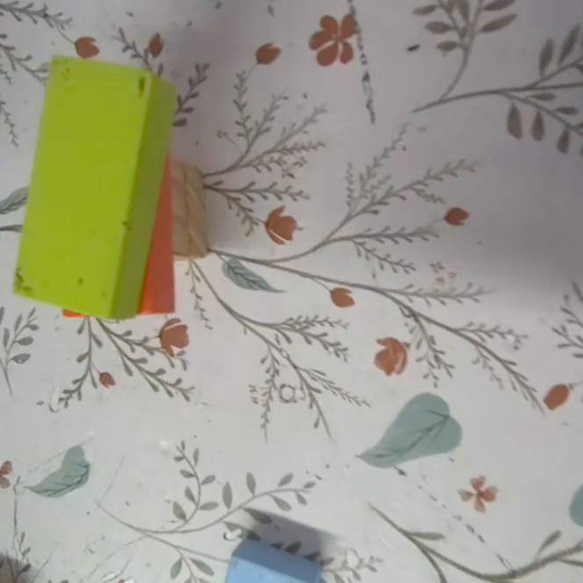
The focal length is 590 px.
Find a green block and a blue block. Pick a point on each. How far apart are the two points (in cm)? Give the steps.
Green block: pixel (104, 138), depth: about 14.9 cm
Blue block: pixel (273, 579), depth: about 18.8 cm
Offset in the image plane: about 12.7 cm
Depth offset = 18.8 - 14.9 = 3.9 cm
Total distance = sqrt(offset in the image plane^2 + depth offset^2) = sqrt(12.7^2 + 3.9^2) = 13.3 cm
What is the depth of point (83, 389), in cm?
21.9
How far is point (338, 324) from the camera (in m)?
0.198
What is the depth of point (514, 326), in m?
0.186
